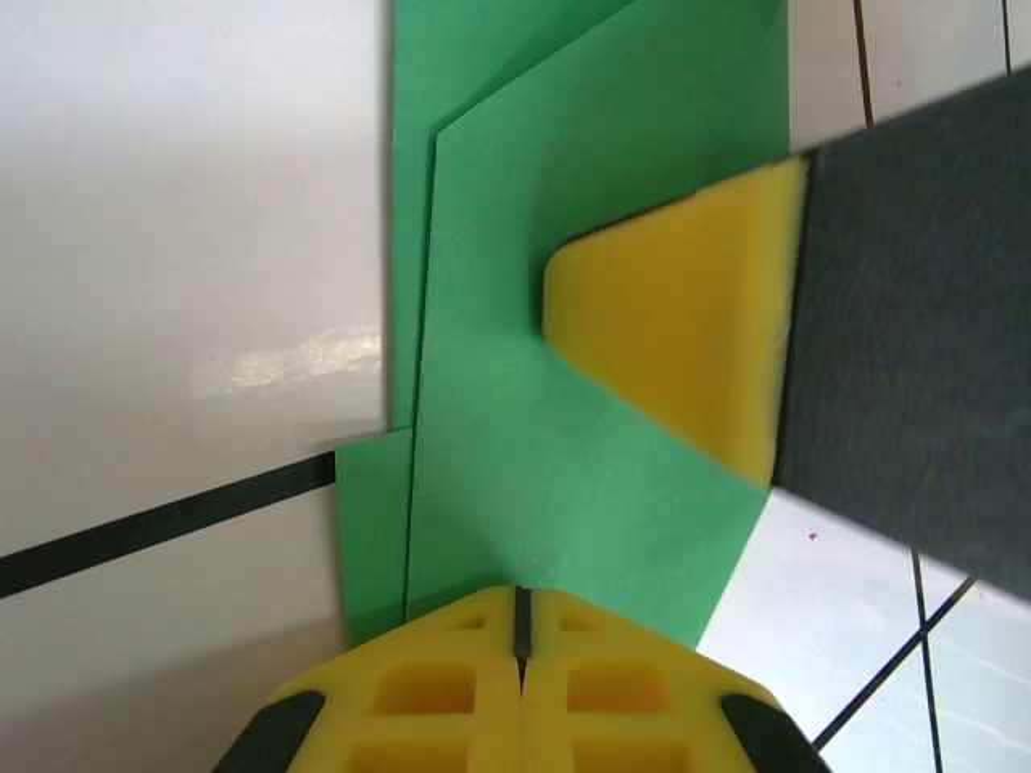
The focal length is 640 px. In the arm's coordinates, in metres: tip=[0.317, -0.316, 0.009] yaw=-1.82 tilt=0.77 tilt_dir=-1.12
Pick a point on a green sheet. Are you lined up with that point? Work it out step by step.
Green sheet: pixel (459, 49)
Where the gripper would land if lowered vertically: (508, 615)
Error right in the picture: about -0.011 m
Error up in the picture: about 0.082 m
Picture right, in the arm's axes = (cos(yaw), sin(yaw)) = (cos(-1.82), sin(-1.82)) = (-0.247, -0.969)
Picture up, in the arm's axes = (-sin(yaw), cos(yaw)) = (0.969, -0.247)
Move = error right * picture right + error up * picture up = -0.011 * (-0.247, -0.969) + 0.082 * (0.969, -0.247) = (0.082, -0.010) m
Goal = tip + move = (0.317, -0.316) + (0.082, -0.010) = (0.399, -0.326) m
Distance to move = sqrt(0.082^2 + (-0.010)^2) = 0.083 m
Lined up (within 0.02 m)? 0.083 >= 0.02, so no
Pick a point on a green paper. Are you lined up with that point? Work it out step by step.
Green paper: pixel (374, 467)
Where the gripper would land if lowered vertically: (508, 615)
Error right in the picture: about -0.023 m
Error up in the picture: about 0.024 m
Picture right, in the arm's axes = (cos(yaw), sin(yaw)) = (cos(-1.82), sin(-1.82)) = (-0.247, -0.969)
Picture up, in the arm's axes = (-sin(yaw), cos(yaw)) = (0.969, -0.247)
Move = error right * picture right + error up * picture up = -0.023 * (-0.247, -0.969) + 0.024 * (0.969, -0.247) = (0.029, 0.016) m
Goal = tip + move = (0.317, -0.316) + (0.029, 0.016) = (0.346, -0.300) m
Distance to move = sqrt(0.029^2 + 0.016^2) = 0.033 m
Lined up (within 0.02 m)? 0.033 >= 0.02, so no
